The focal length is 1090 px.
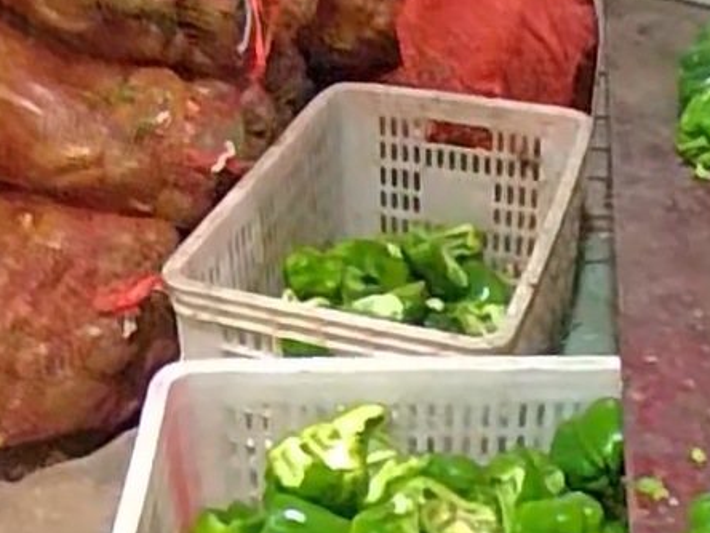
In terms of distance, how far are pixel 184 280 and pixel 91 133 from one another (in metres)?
0.252

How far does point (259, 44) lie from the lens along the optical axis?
117.7 cm

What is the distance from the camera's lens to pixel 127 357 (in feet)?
3.858

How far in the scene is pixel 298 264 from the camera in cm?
133.0

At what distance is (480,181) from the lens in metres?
1.427

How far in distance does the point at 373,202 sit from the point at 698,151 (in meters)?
0.524

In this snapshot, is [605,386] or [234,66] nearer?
[605,386]

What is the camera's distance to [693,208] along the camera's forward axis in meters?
1.018

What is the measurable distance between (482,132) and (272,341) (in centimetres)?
48.9

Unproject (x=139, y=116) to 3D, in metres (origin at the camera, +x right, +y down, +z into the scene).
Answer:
(-0.236, -0.165, 1.201)

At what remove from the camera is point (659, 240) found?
98.5 cm

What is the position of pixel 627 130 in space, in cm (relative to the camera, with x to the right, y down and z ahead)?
(29.4, -14.6, 116.0)

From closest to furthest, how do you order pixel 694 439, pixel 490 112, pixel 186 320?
pixel 694 439, pixel 186 320, pixel 490 112

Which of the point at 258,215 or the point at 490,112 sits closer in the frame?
the point at 258,215

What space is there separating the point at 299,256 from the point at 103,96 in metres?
0.300

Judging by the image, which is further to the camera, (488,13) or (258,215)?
(488,13)

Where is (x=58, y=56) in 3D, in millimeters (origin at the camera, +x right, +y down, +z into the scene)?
(-334, -236, 1231)

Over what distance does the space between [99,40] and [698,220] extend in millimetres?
681

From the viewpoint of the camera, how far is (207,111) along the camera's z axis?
123.7cm

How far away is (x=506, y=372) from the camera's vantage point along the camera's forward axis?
3.087ft

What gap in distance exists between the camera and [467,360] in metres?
0.948

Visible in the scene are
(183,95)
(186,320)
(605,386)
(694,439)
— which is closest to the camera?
(694,439)

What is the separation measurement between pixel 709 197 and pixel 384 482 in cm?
42.3
